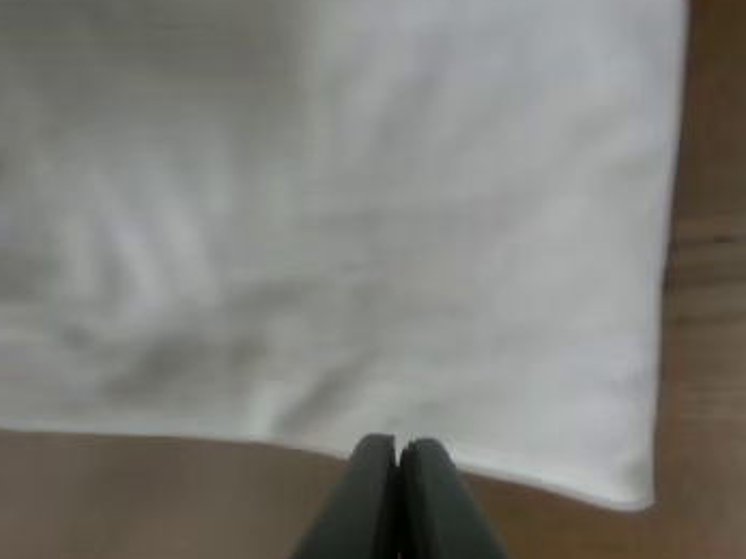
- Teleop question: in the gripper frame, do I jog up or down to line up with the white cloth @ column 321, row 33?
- Up
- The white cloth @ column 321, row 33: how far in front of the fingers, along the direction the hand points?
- 9.5cm
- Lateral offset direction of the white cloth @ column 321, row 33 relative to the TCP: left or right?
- Left
